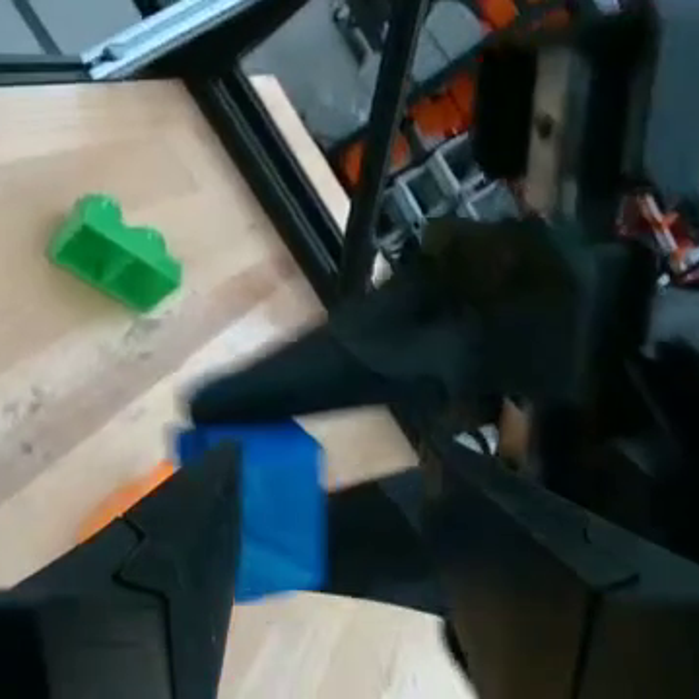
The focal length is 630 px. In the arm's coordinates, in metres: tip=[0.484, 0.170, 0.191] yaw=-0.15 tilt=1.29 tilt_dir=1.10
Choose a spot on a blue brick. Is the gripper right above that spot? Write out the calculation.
Blue brick: at (263, 503)
Going straight down, the gripper lands at: (285, 483)
Offset right in the picture ≈ 0.001 m
Offset up in the picture ≈ -0.001 m
Picture right, in the arm's axes = (cos(yaw), sin(yaw)) = (cos(-0.15), sin(-0.15)) = (0.989, -0.149)
Picture up, in the arm's axes = (-sin(yaw), cos(yaw)) = (0.149, 0.989)
Move = offset right × picture right + offset up × picture up = 0.001 × (0.989, -0.149) + (-0.001) × (0.149, 0.989) = (0.001, -0.001) m
Target = tip + move = (0.484, 0.170) + (0.001, -0.001) = (0.485, 0.169) m
Length of the move = √(0.001² + (-0.001)²) = 0.001 m
Lined up (within 0.02 m)? 0.001 < 0.02, so yes
